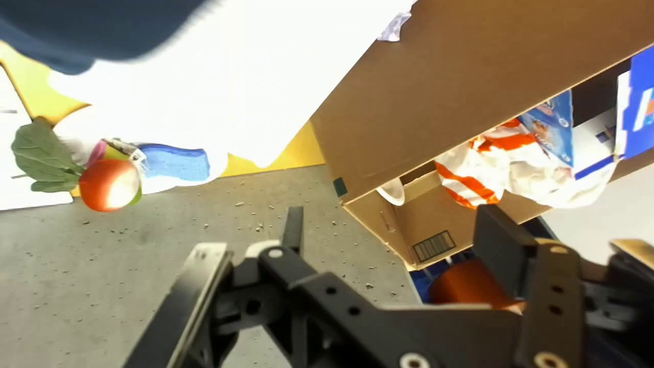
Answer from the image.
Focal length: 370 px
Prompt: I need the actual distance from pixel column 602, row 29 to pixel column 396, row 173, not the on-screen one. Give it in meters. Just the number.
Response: 0.273

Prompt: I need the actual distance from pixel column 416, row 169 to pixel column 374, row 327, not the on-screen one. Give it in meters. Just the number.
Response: 0.797

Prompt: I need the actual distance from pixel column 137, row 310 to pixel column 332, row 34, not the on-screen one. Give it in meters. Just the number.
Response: 0.547

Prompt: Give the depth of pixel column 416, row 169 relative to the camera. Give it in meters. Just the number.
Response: 0.853

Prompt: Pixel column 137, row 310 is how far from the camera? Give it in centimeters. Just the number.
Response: 58.8

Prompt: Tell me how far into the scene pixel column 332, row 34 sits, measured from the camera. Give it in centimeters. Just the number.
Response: 23.8

